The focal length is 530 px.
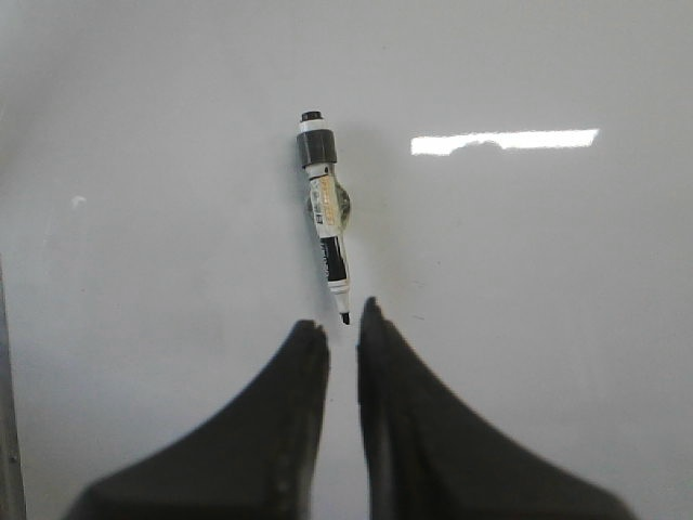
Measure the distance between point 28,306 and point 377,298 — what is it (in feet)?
0.82

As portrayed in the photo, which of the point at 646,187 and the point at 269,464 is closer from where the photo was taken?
the point at 269,464

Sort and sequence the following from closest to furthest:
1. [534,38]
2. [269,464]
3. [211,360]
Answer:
[269,464], [534,38], [211,360]

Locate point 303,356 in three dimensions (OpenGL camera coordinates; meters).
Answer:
(-0.008, -0.023, -0.100)

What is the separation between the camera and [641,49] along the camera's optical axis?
34.5 centimetres

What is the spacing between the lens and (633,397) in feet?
1.20

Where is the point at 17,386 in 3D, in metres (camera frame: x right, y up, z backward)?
(-0.240, -0.109, -0.390)

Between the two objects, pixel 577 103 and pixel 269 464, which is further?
pixel 577 103

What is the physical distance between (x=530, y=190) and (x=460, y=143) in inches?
2.20

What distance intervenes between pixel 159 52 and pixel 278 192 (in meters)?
0.12

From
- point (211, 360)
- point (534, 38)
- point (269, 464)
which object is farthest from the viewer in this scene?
point (211, 360)

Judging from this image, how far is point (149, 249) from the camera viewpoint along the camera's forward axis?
1.224 ft

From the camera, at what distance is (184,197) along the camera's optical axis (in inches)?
14.48

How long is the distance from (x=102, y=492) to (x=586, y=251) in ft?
1.17

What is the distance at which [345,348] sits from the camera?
0.38 meters

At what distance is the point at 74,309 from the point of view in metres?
0.38

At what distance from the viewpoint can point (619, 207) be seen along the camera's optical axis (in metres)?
0.35

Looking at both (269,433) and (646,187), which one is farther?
(646,187)

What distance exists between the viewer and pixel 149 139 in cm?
36.5

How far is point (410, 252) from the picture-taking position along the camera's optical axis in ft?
1.20

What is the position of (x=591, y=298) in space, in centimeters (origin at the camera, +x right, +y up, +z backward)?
(16.5, -4.2, -36.1)

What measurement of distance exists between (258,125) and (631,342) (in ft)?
0.96

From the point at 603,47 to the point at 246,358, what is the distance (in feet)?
1.04
